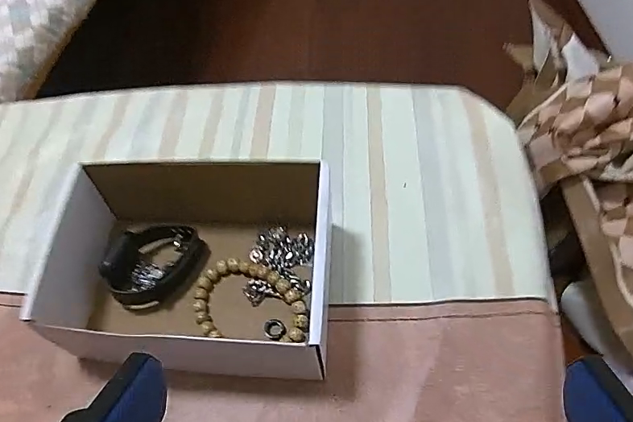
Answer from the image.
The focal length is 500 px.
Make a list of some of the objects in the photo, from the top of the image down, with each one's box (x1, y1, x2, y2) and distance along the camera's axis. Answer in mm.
white cardboard box: [21, 162, 332, 380], 290 mm
silver metal chain: [244, 225, 313, 307], 350 mm
silver metal chain: [130, 238, 185, 289], 336 mm
wooden bead bracelet: [193, 258, 309, 343], 331 mm

